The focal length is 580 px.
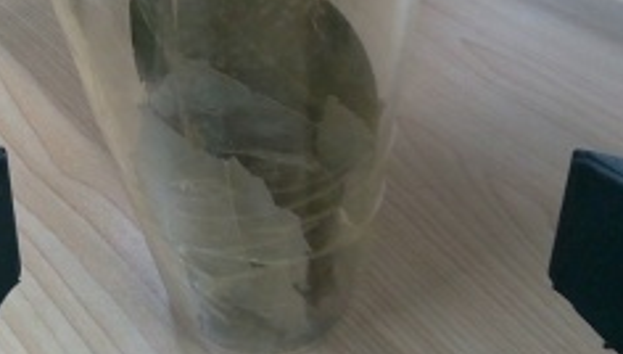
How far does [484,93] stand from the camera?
0.241 meters

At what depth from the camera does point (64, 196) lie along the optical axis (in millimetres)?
206

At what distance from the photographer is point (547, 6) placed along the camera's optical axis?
273mm

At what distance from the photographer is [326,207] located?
127mm

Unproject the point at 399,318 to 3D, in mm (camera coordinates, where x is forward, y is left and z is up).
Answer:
(185, -26, -43)

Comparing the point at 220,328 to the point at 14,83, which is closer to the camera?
the point at 220,328

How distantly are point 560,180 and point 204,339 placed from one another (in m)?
0.135

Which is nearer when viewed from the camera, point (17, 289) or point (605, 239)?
point (605, 239)

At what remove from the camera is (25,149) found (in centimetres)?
21.9

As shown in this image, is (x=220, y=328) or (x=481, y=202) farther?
(x=481, y=202)

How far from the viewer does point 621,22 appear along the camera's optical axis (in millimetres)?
267

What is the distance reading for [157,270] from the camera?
0.191 m

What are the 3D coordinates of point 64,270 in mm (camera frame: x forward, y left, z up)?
(189, 84, -32)

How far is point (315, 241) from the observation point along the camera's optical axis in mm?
134

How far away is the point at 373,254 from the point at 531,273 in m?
0.049

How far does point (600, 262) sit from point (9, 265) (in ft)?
0.279

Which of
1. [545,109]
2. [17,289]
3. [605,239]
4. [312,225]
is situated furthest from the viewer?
[545,109]

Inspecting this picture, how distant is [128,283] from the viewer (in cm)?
18.8

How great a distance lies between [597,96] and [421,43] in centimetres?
7.1

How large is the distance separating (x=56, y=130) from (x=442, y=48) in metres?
0.168

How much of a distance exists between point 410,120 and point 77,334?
0.474 feet

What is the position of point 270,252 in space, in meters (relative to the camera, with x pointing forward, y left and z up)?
(0.131, 0.010, -0.017)

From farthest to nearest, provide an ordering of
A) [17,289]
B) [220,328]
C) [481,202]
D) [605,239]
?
[481,202] > [17,289] > [220,328] > [605,239]
